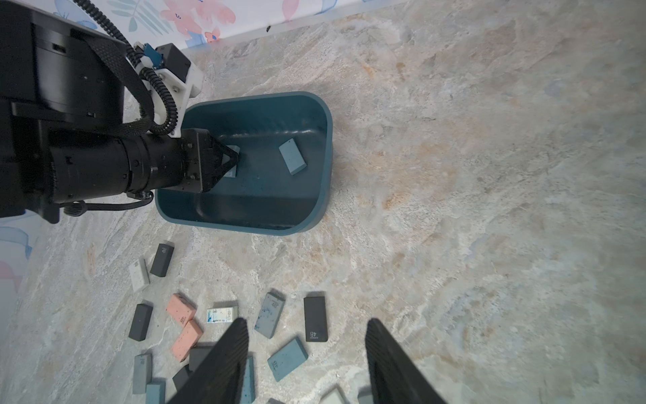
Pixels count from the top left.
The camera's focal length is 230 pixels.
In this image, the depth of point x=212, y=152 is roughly 26.1cm.
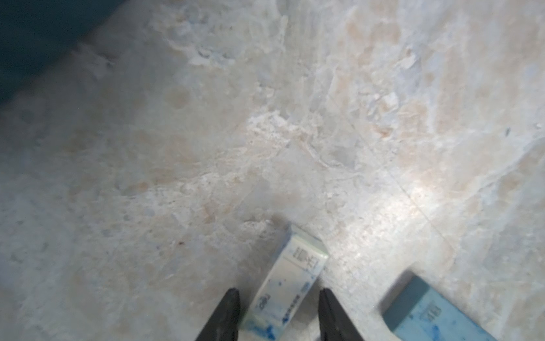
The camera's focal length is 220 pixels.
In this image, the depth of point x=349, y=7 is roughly 8.5cm.
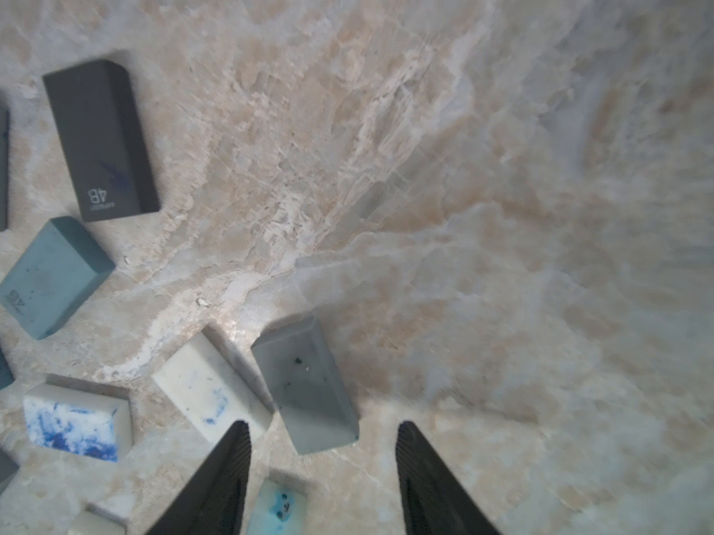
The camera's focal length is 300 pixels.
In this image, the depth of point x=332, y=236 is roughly 10.2cm.
